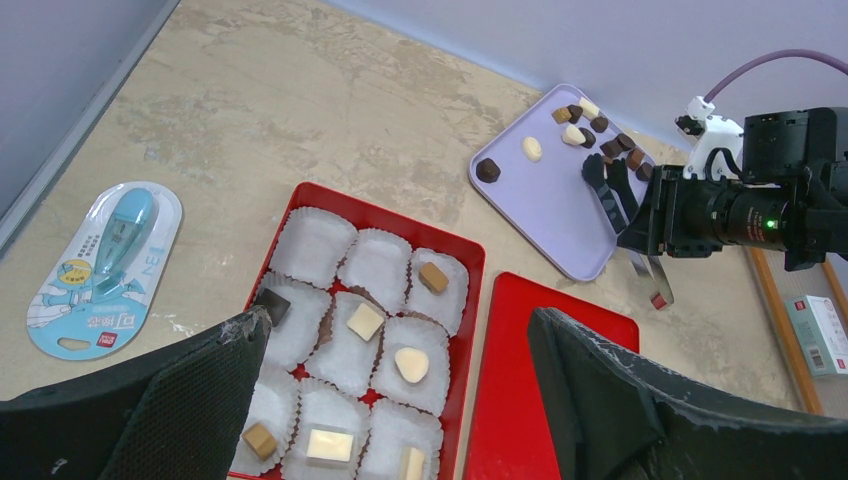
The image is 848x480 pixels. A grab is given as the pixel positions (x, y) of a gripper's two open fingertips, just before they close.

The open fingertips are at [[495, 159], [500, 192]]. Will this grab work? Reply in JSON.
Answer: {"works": false, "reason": "slips"}

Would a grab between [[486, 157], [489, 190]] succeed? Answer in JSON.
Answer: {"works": true}

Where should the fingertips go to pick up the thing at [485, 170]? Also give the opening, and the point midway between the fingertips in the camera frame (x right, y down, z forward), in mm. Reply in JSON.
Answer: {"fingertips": [[472, 158], [500, 186]], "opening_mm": 52, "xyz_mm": [74, -94, 563]}

